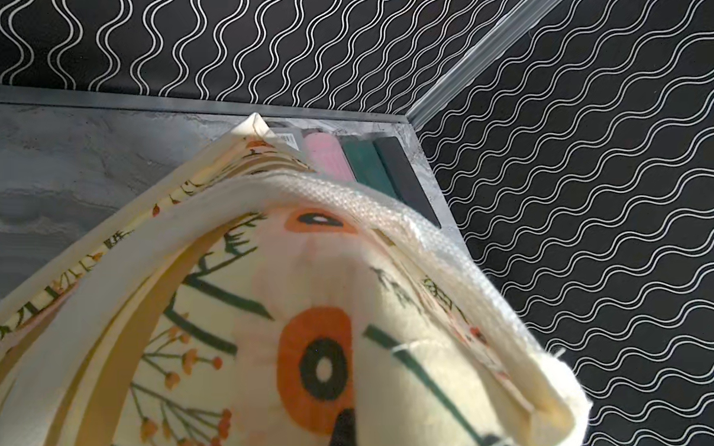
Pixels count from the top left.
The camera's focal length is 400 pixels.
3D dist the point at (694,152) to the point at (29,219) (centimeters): 85.0
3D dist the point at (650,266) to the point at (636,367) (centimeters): 16.8
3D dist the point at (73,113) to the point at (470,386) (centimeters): 54.4
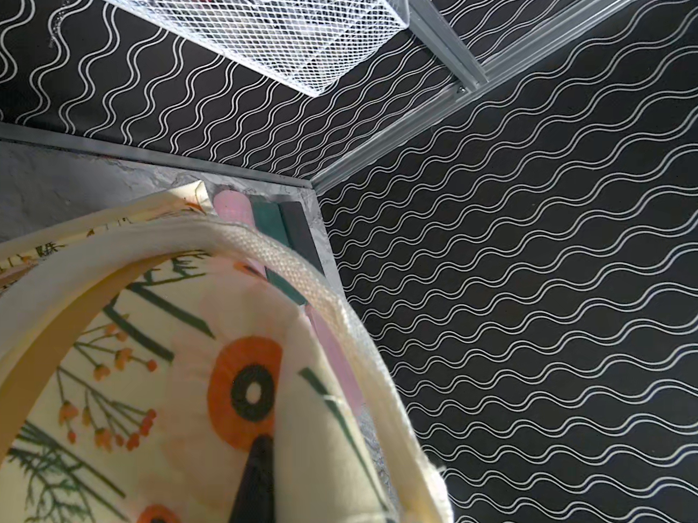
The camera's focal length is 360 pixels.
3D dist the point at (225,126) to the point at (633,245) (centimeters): 67.1
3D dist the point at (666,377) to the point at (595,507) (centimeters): 23.0
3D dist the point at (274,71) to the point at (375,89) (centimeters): 39.7
